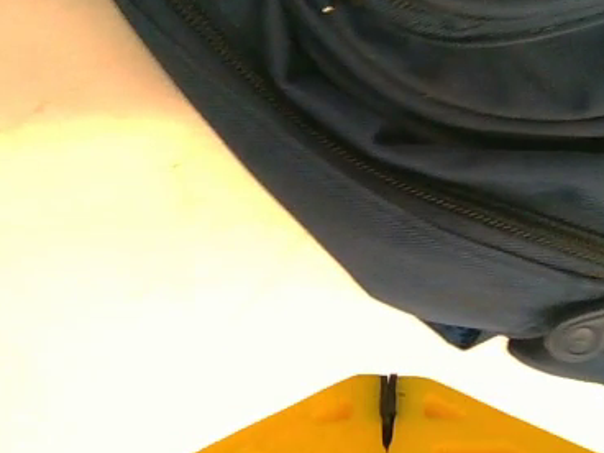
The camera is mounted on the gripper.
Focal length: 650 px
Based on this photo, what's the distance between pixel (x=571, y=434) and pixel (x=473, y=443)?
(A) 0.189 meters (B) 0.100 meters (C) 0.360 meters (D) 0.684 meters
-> A
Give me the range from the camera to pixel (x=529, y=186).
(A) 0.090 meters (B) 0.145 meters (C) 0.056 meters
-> B
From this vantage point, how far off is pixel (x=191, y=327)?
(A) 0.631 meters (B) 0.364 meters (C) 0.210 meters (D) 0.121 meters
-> C
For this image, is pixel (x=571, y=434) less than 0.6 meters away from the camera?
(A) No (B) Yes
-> B
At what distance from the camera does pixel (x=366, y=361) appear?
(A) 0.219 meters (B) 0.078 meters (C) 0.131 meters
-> A
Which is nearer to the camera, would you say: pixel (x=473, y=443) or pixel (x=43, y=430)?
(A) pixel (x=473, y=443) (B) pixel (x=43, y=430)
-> A
